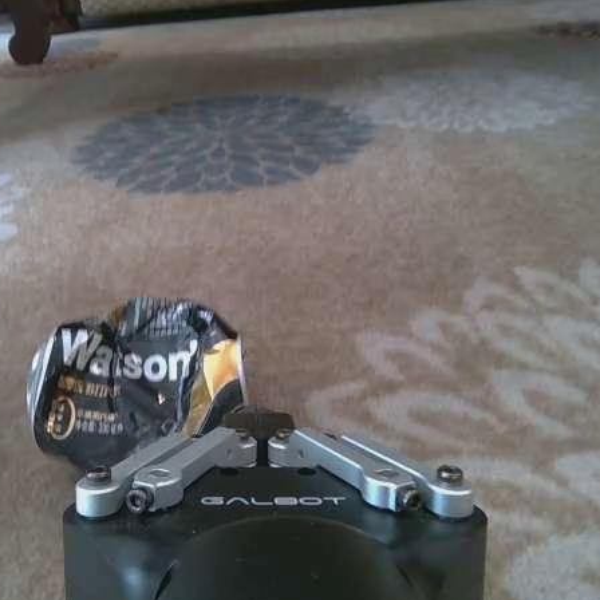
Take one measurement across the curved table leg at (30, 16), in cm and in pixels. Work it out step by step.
Real size ≈ 8.0 cm
Edges: (12, 20), (47, 13)
Apparent size = √((47 − 12)² + (20 − 13)²) = 36 px
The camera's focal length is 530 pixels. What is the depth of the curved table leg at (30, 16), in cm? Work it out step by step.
Distance = focal length × real size / apparent size = 530 × 8.0 / 36 = 117.8 cm
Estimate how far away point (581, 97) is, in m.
0.665
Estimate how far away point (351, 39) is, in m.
1.128
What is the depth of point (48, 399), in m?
0.236
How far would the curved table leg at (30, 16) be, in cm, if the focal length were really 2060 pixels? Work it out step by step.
Distance = focal length × real size / apparent size = 2060 × 8.0 / 36 = 457.8 cm
